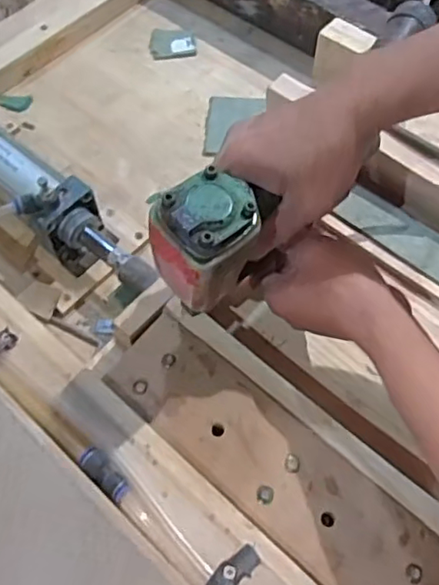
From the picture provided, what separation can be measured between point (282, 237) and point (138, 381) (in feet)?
0.55

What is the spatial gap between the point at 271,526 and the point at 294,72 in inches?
21.30

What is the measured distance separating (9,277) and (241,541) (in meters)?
0.34

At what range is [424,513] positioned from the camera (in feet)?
1.46

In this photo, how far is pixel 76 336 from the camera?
22.97 inches

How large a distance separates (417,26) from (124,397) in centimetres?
47.0

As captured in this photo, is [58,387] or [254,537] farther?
[58,387]

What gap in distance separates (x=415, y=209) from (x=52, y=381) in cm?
40.3

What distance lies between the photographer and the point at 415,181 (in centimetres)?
59.8

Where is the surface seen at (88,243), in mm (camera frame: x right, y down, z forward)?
(-126, -49, 575)

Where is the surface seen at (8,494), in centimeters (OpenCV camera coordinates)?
(-12.4, 11.7, 36.8)

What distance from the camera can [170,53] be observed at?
2.480ft

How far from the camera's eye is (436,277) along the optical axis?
0.58 metres

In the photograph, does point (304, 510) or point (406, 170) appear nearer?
point (304, 510)

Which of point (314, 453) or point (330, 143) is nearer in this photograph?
point (330, 143)

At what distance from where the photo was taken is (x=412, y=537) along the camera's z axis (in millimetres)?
435

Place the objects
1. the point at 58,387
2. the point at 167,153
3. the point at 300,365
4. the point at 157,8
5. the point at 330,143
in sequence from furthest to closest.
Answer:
the point at 157,8
the point at 167,153
the point at 300,365
the point at 58,387
the point at 330,143

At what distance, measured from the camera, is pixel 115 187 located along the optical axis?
666mm

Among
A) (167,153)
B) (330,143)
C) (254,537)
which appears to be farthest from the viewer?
(167,153)

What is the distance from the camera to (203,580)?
16.02 inches

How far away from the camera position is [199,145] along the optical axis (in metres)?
0.69

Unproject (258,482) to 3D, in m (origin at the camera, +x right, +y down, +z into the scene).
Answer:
(0.028, 0.135, 0.451)
